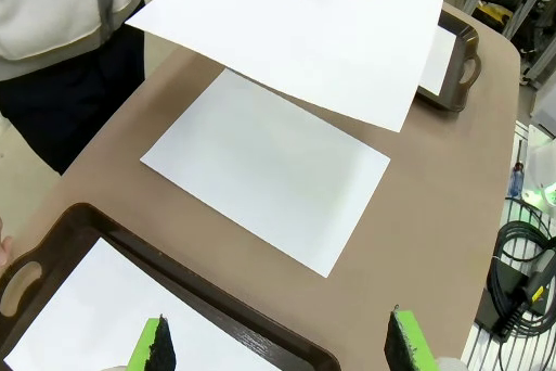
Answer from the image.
Along its longest axis, how long is the sheet at column 271, row 166? Use a full sentence.
Answer:
Measured end to end, the sheet at column 271, row 166 is approximately 11.6 in.
Kindly provide the distance between the paper at column 343, row 45 and the sheet at column 271, row 166. Use a full sentence.
Answer:
The 3D distance between the paper at column 343, row 45 and the sheet at column 271, row 166 comes to 8.3 in.
